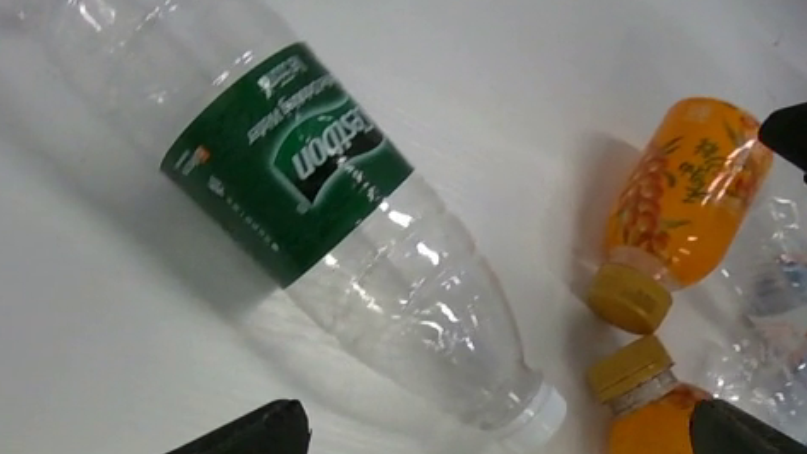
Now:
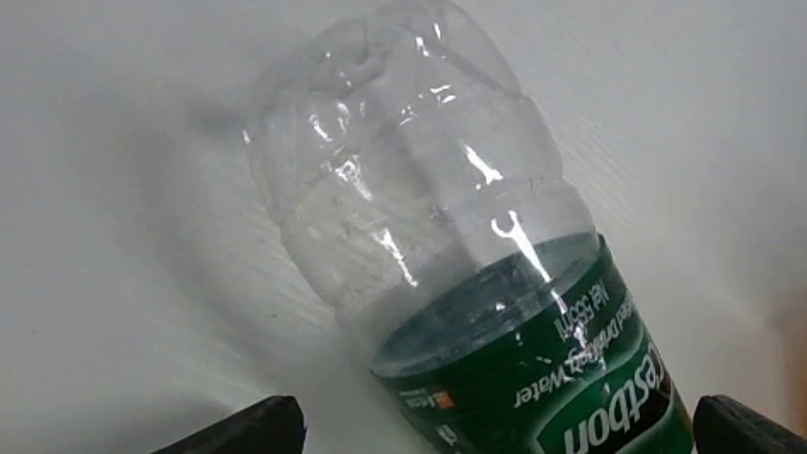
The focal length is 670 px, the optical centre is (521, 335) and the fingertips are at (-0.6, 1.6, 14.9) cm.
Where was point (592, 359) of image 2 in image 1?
[299, 105]
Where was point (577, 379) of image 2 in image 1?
[290, 118]
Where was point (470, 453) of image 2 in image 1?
[234, 192]
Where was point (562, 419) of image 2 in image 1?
[287, 147]
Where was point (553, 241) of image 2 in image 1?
[251, 31]
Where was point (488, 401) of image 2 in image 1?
[232, 146]
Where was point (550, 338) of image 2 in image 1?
[258, 91]
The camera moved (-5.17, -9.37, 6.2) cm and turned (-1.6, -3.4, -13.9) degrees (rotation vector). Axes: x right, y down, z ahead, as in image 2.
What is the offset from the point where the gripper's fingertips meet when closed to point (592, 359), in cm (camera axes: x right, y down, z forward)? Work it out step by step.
Match in image 1: (299, 105)
Lens distortion: small
With the camera's turn undone = (299, 105) rotated by (1.6, 3.4, 13.9) degrees = (403, 46)
Shift in y = 46 − 359 = -313 px
Pixels from centre = 46 − 335 = -289 px
Depth = (focal length × move down − pixels from centre × move ahead) ÷ shift = (670 × (-9.37) − (-289) × 6.2) ÷ (-313) = (-6277.9 − (-1791.8)) ÷ (-313) = -4486.1 ÷ (-313) = 14.3 cm
Right of the camera = (x − centre x) × depth ÷ focal length = (592 − 521) × 14.3 ÷ 670 = 1.5 cm
Down from the camera = (y − centre y) × depth ÷ focal length = (359 − 335) × 14.3 ÷ 670 = 0.5 cm
From the fingertips = (right, down, depth) − fingertips = (1.5, 0.5, 14.3) − (-0.6, 1.6, 14.9) = (2.1, -1.1, -0.6) cm
Is that point where the fingertips would close? maybe
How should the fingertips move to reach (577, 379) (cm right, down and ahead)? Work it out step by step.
Match in image 1: (290, 118)
Lens distortion: small
With the camera's turn undone = (290, 118) rotated by (1.6, 3.4, 13.9) degrees = (391, 57)
Shift in y = 57 − 379 = -322 px
Pixels from centre = 57 − 335 = -278 px
Depth = (focal length × move down − pixels from centre × move ahead) ÷ shift = (670 × (-9.37) − (-278) × 6.2) ÷ (-322) = (-6277.9 − (-1723.6)) ÷ (-322) = -4554.3 ÷ (-322) = 14.1 cm
Right of the camera = (x − centre x) × depth ÷ focal length = (577 − 521) × 14.1 ÷ 670 = 1.2 cm
Down from the camera = (y − centre y) × depth ÷ focal length = (379 − 335) × 14.1 ÷ 670 = 0.9 cm
From the fingertips = (right, down, depth) − fingertips = (1.2, 0.9, 14.1) − (-0.6, 1.6, 14.9) = (1.8, -0.7, -0.8) cm
Is that point where the fingertips would close? yes
